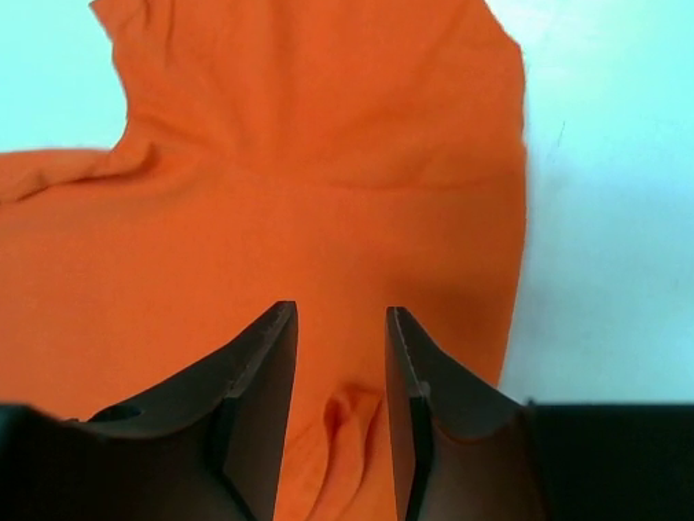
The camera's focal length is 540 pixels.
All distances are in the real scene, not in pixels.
distance from the spot at pixel (x=483, y=149) to the spot at pixel (x=76, y=257): 9 in.
depth to the spot at pixel (x=329, y=173): 10 in.
closest between the spot at pixel (x=532, y=173) and the spot at pixel (x=83, y=347): The spot at pixel (x=532, y=173).
more distant of the spot at pixel (x=483, y=149) / the spot at pixel (x=76, y=257): The spot at pixel (x=76, y=257).
depth of the spot at pixel (x=329, y=149): 10 in.
the spot at pixel (x=183, y=211) camera range: 11 in.
the spot at pixel (x=329, y=173) to the spot at pixel (x=83, y=347) straight line: 8 in.
